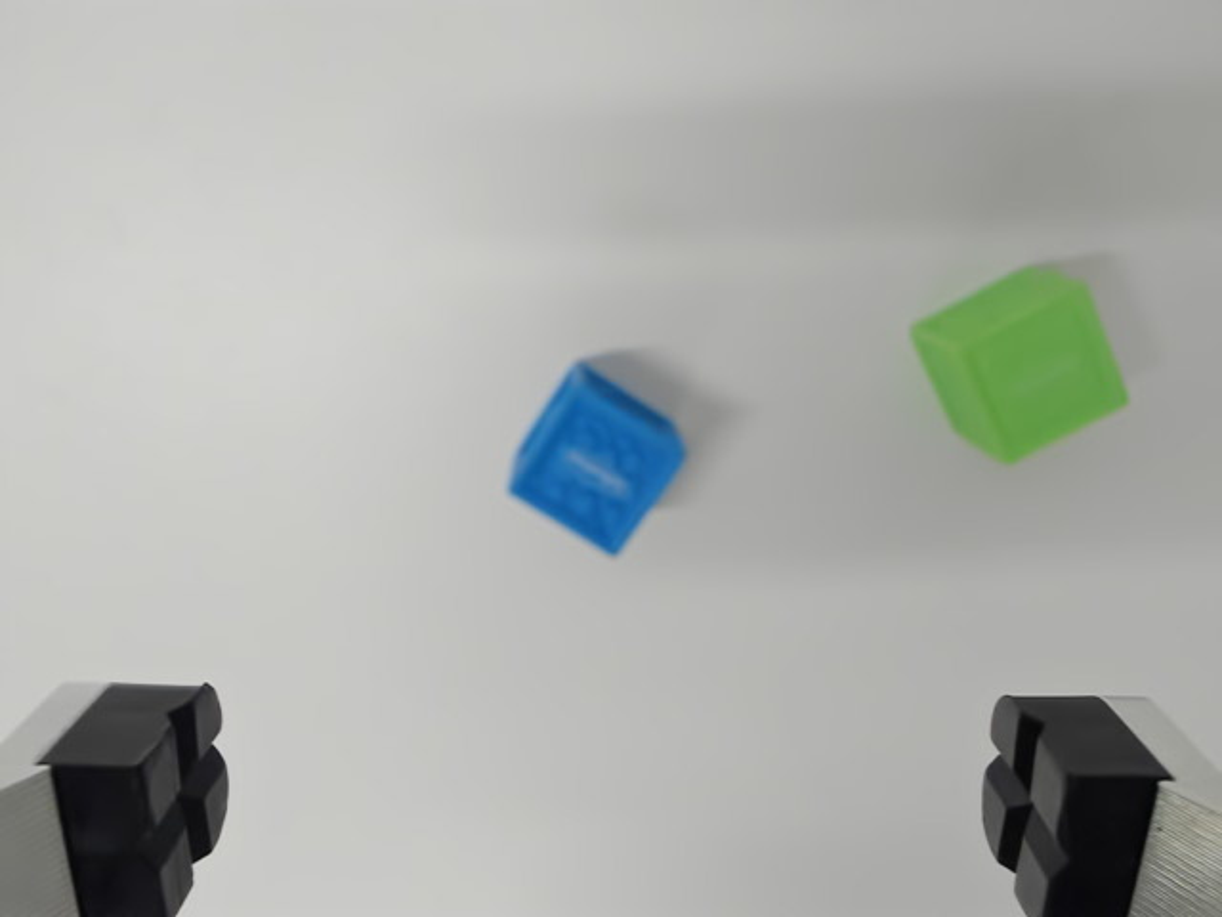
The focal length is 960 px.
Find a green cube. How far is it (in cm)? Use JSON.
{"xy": [1020, 362], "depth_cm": 37.8}
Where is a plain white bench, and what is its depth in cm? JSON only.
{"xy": [289, 287], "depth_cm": 41.3}
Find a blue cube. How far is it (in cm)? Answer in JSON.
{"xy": [598, 459], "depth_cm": 38.7}
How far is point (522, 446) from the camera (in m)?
0.421
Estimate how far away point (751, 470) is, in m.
0.442
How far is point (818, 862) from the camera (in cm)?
50.2
